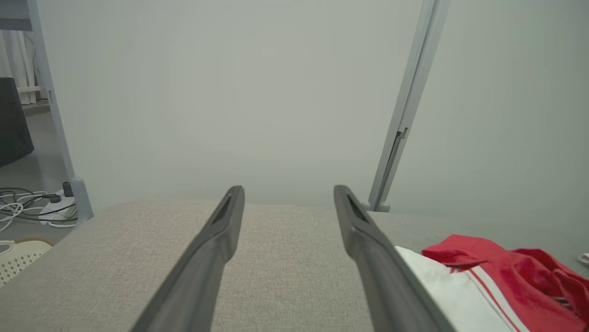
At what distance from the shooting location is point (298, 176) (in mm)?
735

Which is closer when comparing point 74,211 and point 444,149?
point 444,149

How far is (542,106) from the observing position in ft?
2.17

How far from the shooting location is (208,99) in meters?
0.63

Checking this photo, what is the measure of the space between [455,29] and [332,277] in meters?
0.71

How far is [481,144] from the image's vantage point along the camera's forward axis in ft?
2.34

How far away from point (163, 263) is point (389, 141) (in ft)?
2.18

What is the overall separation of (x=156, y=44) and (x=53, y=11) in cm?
26.8

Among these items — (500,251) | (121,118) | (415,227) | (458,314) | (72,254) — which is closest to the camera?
(458,314)

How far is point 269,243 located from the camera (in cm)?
33.7

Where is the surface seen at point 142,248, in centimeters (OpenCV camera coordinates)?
(-20.9, 10.0, 30.5)

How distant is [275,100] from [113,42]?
442 mm

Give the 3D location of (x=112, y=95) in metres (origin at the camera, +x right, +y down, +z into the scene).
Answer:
(-0.508, -0.226, 0.612)

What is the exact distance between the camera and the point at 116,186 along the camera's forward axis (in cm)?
72.9

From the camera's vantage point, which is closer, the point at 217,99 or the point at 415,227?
the point at 415,227

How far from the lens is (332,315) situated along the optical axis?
9.41 inches

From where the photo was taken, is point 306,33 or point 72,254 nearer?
point 72,254

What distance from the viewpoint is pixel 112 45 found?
561 mm

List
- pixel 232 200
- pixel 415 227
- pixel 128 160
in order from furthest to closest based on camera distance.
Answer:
pixel 128 160, pixel 415 227, pixel 232 200

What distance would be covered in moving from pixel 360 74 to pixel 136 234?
62.9cm

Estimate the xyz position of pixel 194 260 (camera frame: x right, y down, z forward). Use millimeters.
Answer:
(-30, 25, 67)

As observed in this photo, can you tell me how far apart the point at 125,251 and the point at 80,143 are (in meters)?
0.59

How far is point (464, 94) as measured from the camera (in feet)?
2.13
